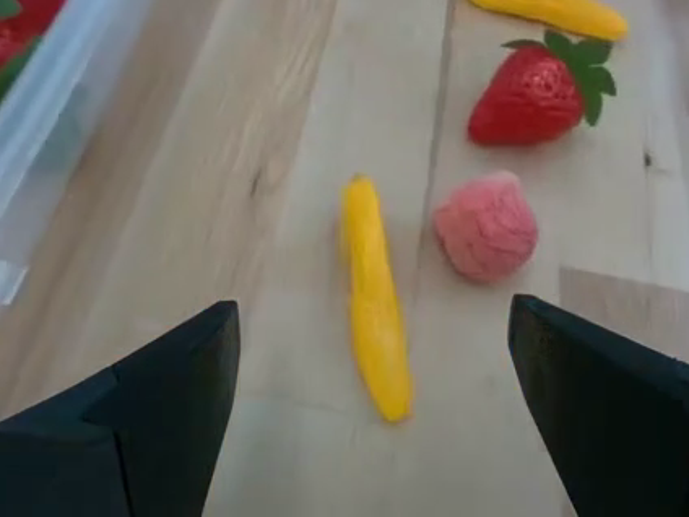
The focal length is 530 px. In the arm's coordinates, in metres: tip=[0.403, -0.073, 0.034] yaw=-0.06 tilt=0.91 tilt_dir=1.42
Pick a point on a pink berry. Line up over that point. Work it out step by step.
Pink berry: at (485, 225)
Spot straight below the gripper: (345, 374)
Error right in the image ~ 0.036 m
Error up in the image ~ 0.035 m
Image right, in the arm's axes = (cos(yaw), sin(yaw)) = (cos(-0.06), sin(-0.06)) = (0.998, -0.060)
Image up, in the arm's axes = (-sin(yaw), cos(yaw)) = (0.060, 0.998)
Move = error right * image right + error up * image up = 0.036 * (0.998, -0.060) + 0.035 * (0.060, 0.998) = (0.038, 0.033) m
Goal = tip + move = (0.403, -0.073) + (0.038, 0.033) = (0.441, -0.040) m
Length of the move = sqrt(0.038**2 + 0.033**2) = 0.050 m
Lined up to begin with (within 0.02 m)? 0.050 >= 0.02, so no
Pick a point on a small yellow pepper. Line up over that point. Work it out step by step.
Small yellow pepper: at (374, 298)
Spot straight below the gripper: (345, 374)
Error right in the image ~ 0.007 m
Error up in the image ~ 0.017 m
Image right, in the arm's axes = (cos(yaw), sin(yaw)) = (cos(-0.06), sin(-0.06)) = (0.998, -0.060)
Image up, in the arm's axes = (-sin(yaw), cos(yaw)) = (0.060, 0.998)
Move = error right * image right + error up * image up = 0.007 * (0.998, -0.060) + 0.017 * (0.060, 0.998) = (0.008, 0.017) m
Goal = tip + move = (0.403, -0.073) + (0.008, 0.017) = (0.411, -0.056) m
Length of the move = sqrt(0.008**2 + 0.017**2) = 0.019 m
Lined up to begin with (within 0.02 m)? 0.019 < 0.02, so yes
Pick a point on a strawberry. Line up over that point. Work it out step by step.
Strawberry: at (538, 90)
Spot straight below the gripper: (345, 374)
Error right in the image ~ 0.057 m
Error up in the image ~ 0.081 m
Image right, in the arm's axes = (cos(yaw), sin(yaw)) = (cos(-0.06), sin(-0.06)) = (0.998, -0.060)
Image up, in the arm's axes = (-sin(yaw), cos(yaw)) = (0.060, 0.998)
Move = error right * image right + error up * image up = 0.057 * (0.998, -0.060) + 0.081 * (0.060, 0.998) = (0.062, 0.077) m
Goal = tip + move = (0.403, -0.073) + (0.062, 0.077) = (0.465, 0.004) m
Length of the move = sqrt(0.062**2 + 0.077**2) = 0.099 m
Lined up to begin with (within 0.02 m)? 0.099 >= 0.02, so no
